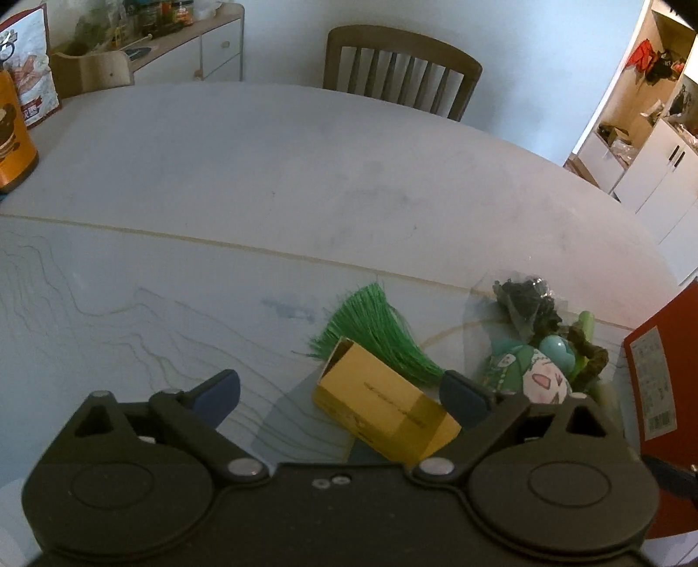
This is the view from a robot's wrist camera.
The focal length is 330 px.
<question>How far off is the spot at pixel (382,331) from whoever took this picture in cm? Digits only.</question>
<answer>19.9</answer>
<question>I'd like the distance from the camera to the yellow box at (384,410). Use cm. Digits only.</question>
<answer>14.5</answer>
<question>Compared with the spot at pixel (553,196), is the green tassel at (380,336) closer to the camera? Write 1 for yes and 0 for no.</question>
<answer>1</answer>
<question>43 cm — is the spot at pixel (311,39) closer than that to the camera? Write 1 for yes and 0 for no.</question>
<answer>0</answer>
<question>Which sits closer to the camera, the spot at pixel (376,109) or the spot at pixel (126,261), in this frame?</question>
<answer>spot at pixel (126,261)</answer>
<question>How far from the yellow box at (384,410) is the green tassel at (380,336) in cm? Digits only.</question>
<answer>6.0</answer>
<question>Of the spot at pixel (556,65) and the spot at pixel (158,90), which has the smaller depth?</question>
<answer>spot at pixel (158,90)</answer>
